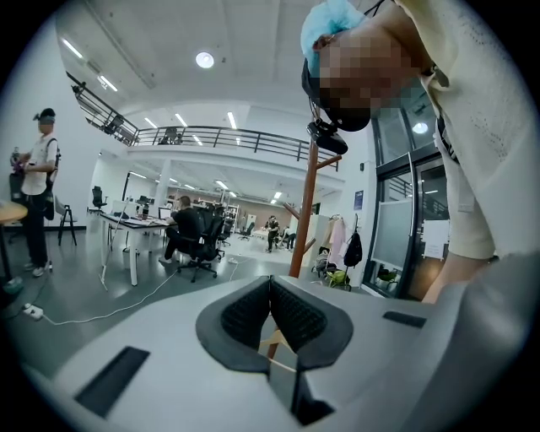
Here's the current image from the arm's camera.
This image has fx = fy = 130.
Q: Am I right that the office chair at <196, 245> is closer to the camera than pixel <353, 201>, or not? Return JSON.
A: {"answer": true}
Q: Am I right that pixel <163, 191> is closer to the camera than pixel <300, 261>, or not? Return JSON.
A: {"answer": false}
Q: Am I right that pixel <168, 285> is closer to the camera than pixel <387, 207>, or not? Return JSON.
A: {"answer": true}
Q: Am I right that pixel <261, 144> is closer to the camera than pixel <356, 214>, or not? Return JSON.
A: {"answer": false}
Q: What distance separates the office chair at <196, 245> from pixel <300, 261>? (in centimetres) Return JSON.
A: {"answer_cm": 197}
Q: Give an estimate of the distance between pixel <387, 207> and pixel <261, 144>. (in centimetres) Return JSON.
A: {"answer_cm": 379}
